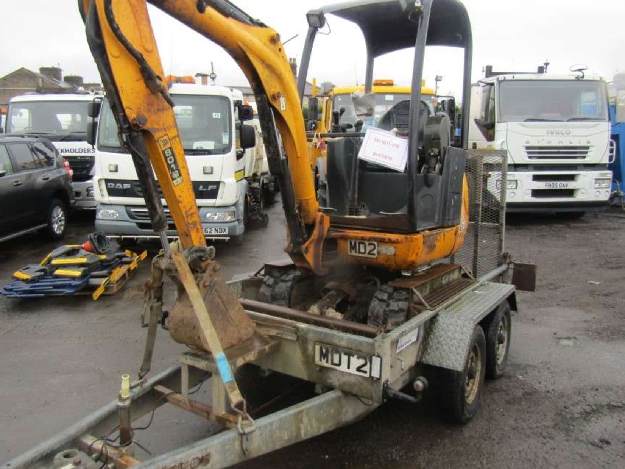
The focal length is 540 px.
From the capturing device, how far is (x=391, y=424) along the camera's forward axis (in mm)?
4115

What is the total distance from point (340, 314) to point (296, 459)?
1.12 meters

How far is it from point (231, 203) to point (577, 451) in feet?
20.1

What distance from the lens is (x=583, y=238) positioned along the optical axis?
11204 mm

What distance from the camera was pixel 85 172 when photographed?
12502 mm

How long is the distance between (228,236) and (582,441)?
601 centimetres

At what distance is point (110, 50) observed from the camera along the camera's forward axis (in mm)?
2676

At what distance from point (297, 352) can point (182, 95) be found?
6619 mm

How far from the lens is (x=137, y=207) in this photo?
850 centimetres

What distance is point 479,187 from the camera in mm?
6030

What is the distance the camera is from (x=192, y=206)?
10.4ft

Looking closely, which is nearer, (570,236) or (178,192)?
(178,192)

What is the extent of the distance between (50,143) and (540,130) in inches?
401

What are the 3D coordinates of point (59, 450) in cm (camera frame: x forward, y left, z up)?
(269, 125, -106)

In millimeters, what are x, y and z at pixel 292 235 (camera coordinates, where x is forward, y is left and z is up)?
(3972, 145, -3)

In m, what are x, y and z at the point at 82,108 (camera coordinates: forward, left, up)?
(12.82, 5.51, 3.01)

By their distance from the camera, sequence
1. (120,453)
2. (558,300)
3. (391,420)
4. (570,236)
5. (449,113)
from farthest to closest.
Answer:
(570,236)
(558,300)
(449,113)
(391,420)
(120,453)

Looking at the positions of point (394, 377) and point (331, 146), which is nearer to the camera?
point (394, 377)

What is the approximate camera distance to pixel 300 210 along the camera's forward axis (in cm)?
393

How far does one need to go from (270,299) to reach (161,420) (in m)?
1.21

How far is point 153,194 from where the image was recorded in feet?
9.75

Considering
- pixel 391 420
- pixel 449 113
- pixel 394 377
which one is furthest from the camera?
pixel 449 113

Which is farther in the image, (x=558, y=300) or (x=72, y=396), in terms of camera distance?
(x=558, y=300)
